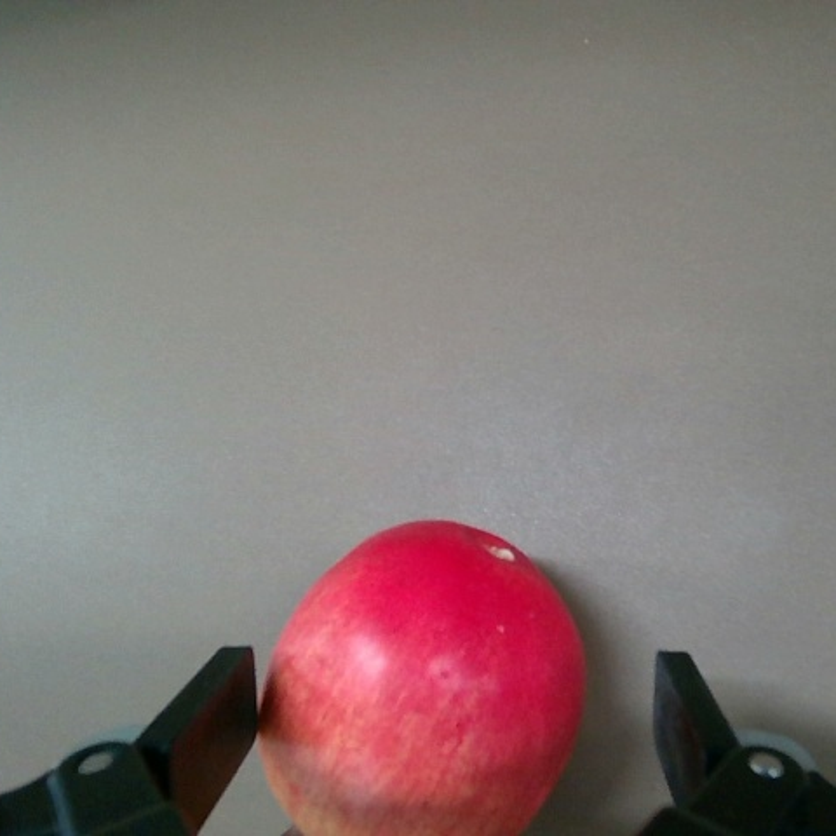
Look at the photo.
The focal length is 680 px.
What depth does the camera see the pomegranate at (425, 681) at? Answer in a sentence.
It's 5.4 inches away.
